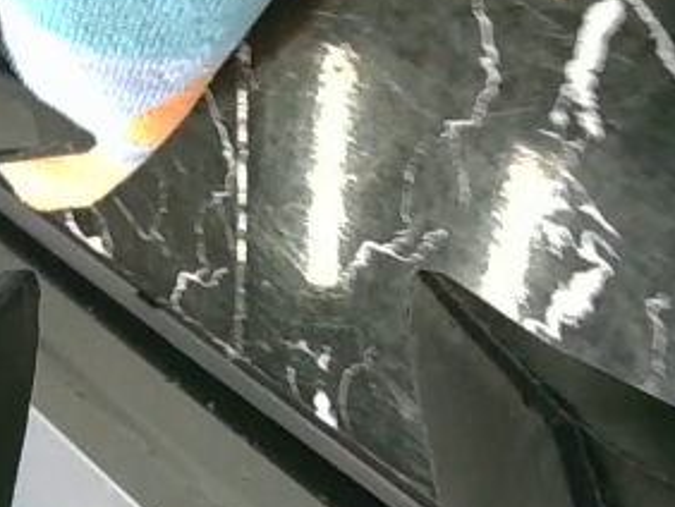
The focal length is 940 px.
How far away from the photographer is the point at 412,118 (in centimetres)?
18.8

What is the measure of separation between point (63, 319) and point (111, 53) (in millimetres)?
237

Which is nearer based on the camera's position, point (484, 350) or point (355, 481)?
point (484, 350)

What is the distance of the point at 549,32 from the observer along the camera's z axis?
0.157 meters

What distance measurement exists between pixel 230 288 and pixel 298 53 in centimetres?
9.6

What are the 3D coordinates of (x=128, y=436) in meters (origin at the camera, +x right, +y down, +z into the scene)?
(-0.089, 0.077, 0.398)

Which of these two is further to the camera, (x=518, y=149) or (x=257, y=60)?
(x=257, y=60)

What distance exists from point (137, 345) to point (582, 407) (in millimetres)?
269

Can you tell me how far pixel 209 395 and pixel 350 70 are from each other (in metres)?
0.171

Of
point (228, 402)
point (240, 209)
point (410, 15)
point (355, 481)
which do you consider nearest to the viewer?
point (410, 15)

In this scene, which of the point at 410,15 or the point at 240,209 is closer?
the point at 410,15

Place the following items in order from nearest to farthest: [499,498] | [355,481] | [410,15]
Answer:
[499,498], [410,15], [355,481]

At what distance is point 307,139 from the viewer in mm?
213

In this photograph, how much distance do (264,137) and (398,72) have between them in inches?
1.97

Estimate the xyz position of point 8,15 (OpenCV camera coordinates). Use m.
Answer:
(-0.059, -0.043, 0.161)

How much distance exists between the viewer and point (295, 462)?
0.316 m

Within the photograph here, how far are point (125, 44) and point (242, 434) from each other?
0.197m

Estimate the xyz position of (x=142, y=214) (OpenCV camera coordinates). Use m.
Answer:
(-0.060, -0.012, 0.285)

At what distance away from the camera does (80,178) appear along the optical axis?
0.723 ft

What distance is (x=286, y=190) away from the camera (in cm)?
22.9

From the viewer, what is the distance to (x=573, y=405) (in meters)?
0.094

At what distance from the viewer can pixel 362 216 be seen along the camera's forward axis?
0.711 ft

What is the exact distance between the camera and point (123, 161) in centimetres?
21.4
